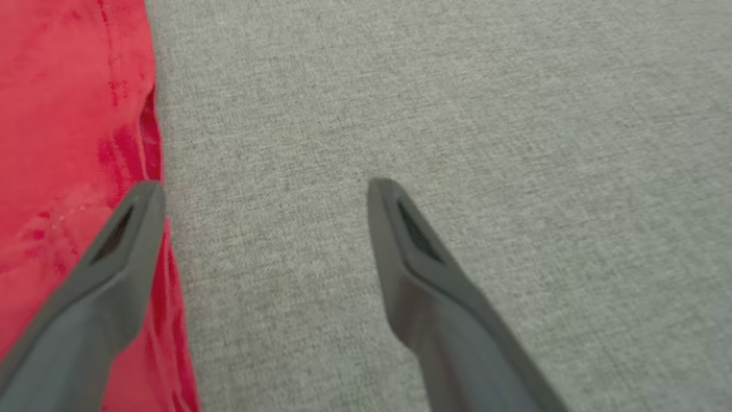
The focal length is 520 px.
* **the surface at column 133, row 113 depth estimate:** 15 cm.
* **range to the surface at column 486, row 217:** 16 cm.
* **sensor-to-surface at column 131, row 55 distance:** 17 cm.
